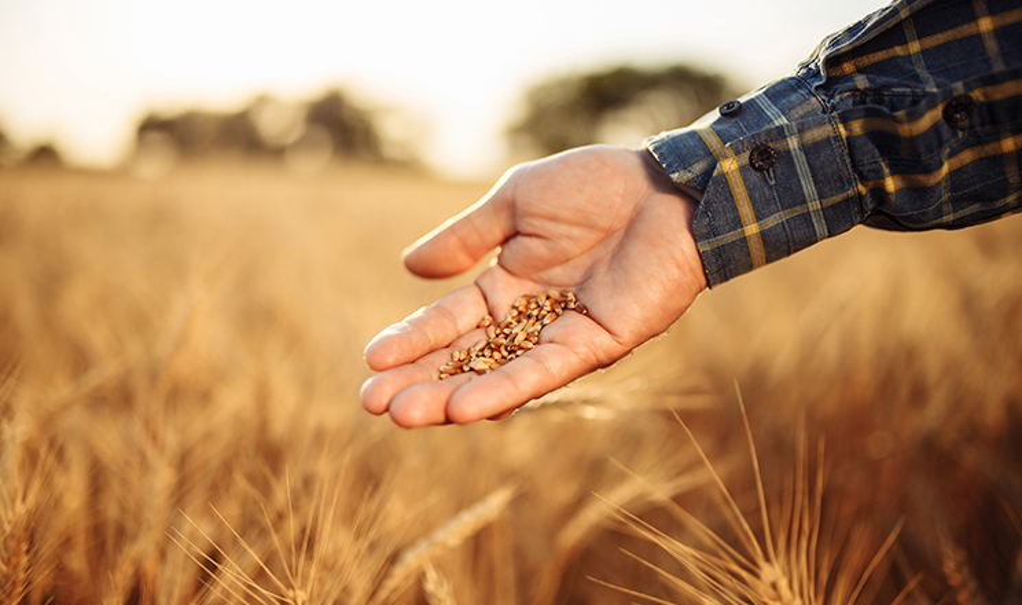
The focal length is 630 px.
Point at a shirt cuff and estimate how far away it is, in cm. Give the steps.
Location: (763, 176)
Edges: (694, 226), (837, 124)
Span in pixels = √((837 - 694)² + (226 - 124)²) = 176 px
Actual span ≈ 6.8 cm
Distance = focal length × actual span / span in pixels = 630 × 6.8 / 176 = 24.3 cm
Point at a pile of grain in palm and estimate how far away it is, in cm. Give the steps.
Location: (513, 332)
Edges: (440, 377), (573, 293)
Span in pixels = √((573 - 440)² + (377 - 293)²) = 157 px
Actual span ≈ 6.6 cm
Distance = focal length × actual span / span in pixels = 630 × 6.6 / 157 = 26.5 cm
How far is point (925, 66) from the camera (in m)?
0.238
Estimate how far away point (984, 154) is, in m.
0.232
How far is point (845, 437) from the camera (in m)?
0.374
